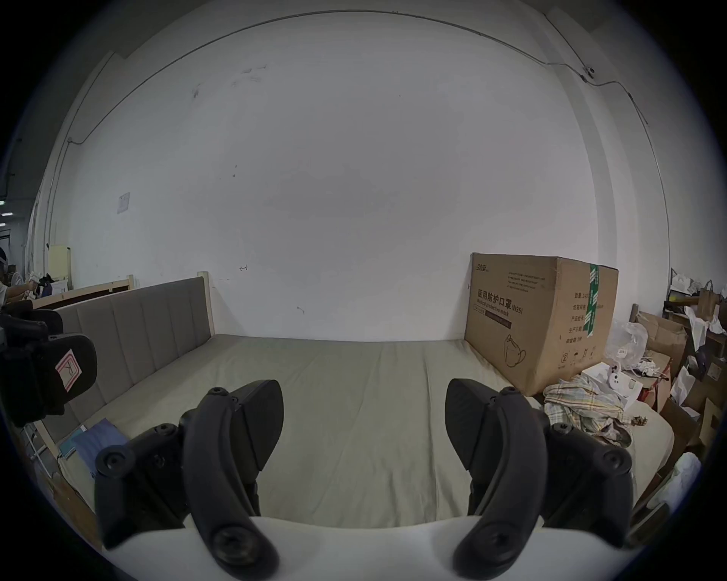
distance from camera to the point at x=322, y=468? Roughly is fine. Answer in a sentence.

Seen from the camera, the point at x=322, y=468 lies at a depth of 0.36 m.

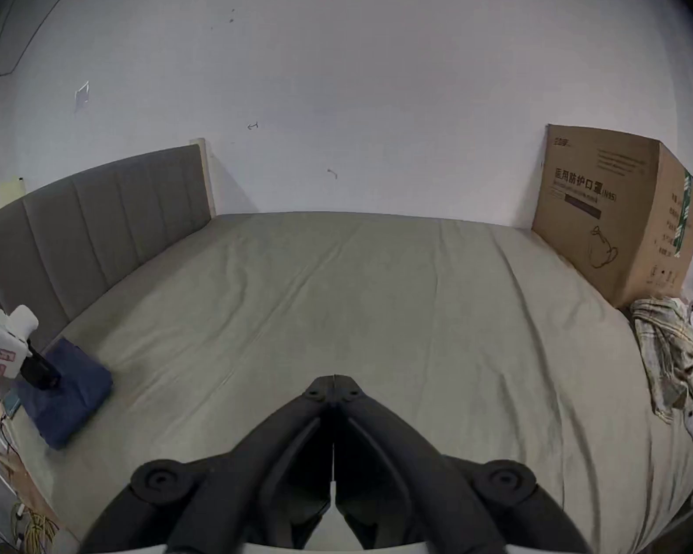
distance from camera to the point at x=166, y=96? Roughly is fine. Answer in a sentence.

Seen from the camera, the point at x=166, y=96 lies at a depth of 0.78 m.

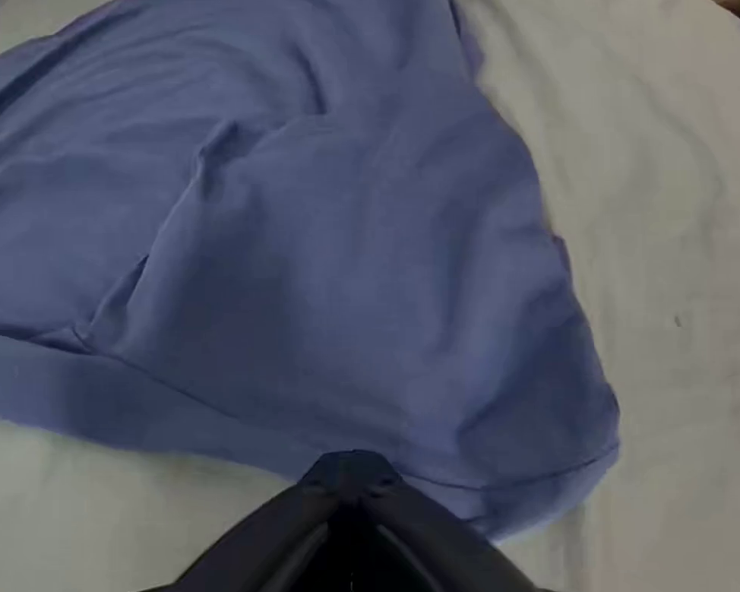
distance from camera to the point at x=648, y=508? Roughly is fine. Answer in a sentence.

Seen from the camera, the point at x=648, y=508 lies at a depth of 0.14 m.

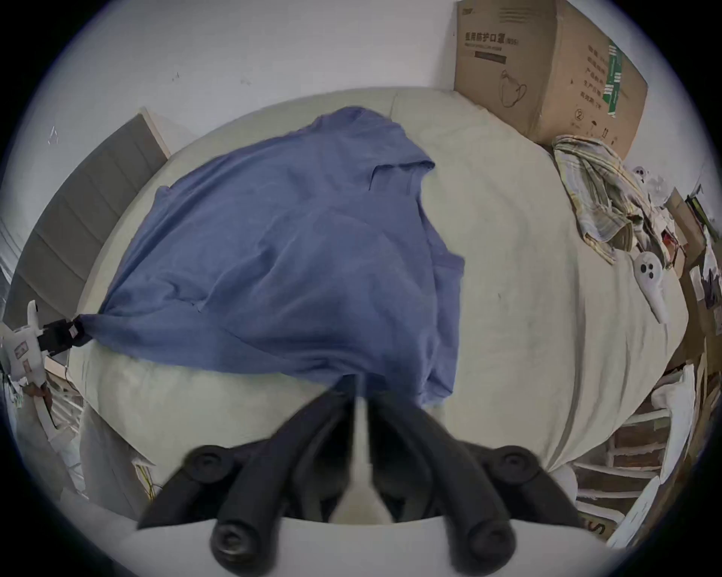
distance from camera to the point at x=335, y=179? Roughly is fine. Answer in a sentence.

Seen from the camera, the point at x=335, y=179 lies at a depth of 0.26 m.

